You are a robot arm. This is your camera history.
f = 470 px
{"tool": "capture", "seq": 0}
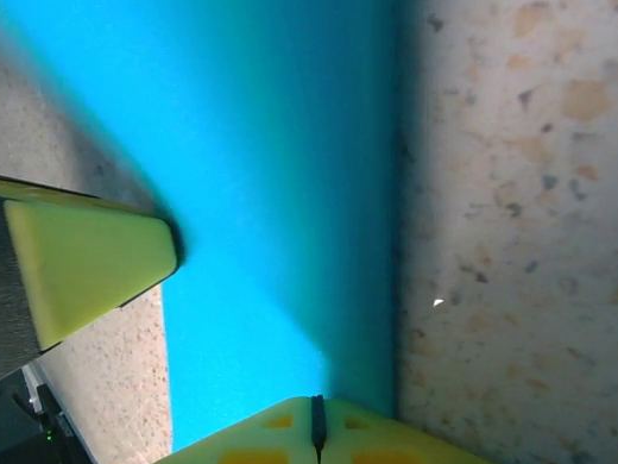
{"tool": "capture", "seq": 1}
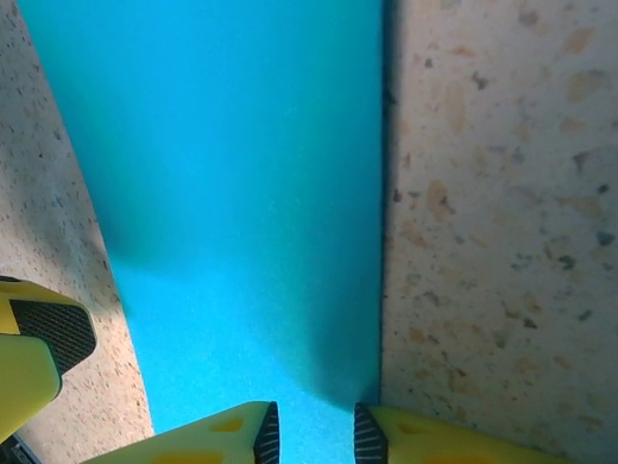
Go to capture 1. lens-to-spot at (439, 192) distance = 6.5 centimetres
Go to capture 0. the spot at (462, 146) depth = 5.8 centimetres
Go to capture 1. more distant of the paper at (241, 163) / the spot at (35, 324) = the spot at (35, 324)
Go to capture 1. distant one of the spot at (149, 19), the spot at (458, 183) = the spot at (149, 19)
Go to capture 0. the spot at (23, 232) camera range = 10.3 centimetres
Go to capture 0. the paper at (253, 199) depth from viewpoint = 9.5 centimetres
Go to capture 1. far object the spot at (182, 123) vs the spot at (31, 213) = the spot at (31, 213)
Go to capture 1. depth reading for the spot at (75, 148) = 13.6 centimetres
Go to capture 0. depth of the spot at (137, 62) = 12.3 centimetres
